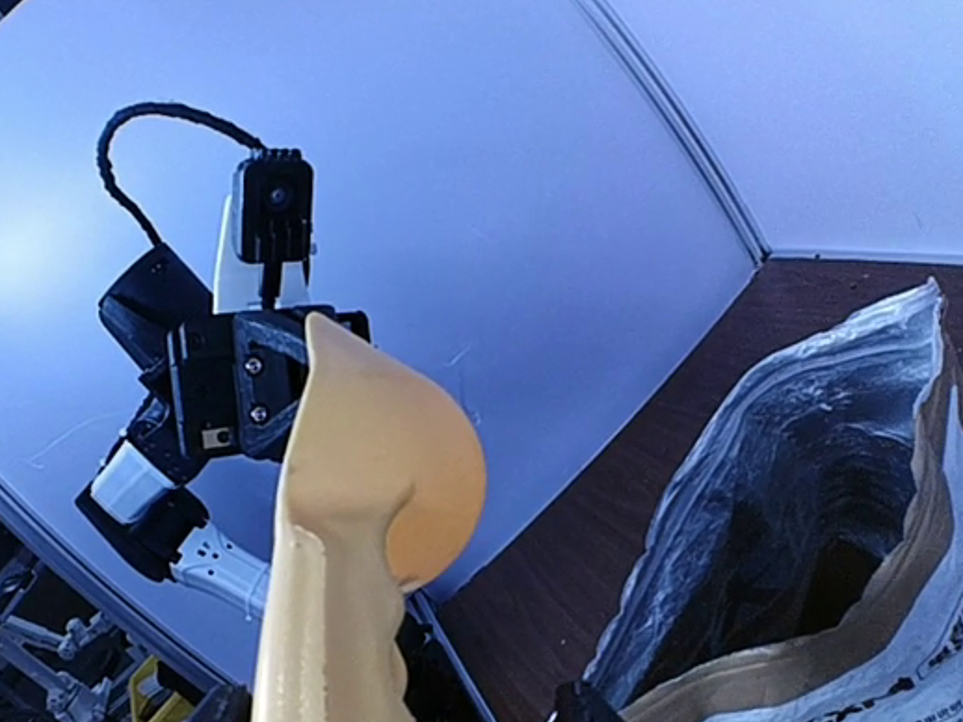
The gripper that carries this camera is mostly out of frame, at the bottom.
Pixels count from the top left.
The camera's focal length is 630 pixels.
### How far is the yellow scoop in front of your fingers, counting only the direction they point? (Unit: centimeters) Digits only.
4.8

### what's the in-plane offset to the yellow scoop from the tool tip's line
(Unit: centimeters) Digits only. Use signs: + is left and down.
0.3, -1.8

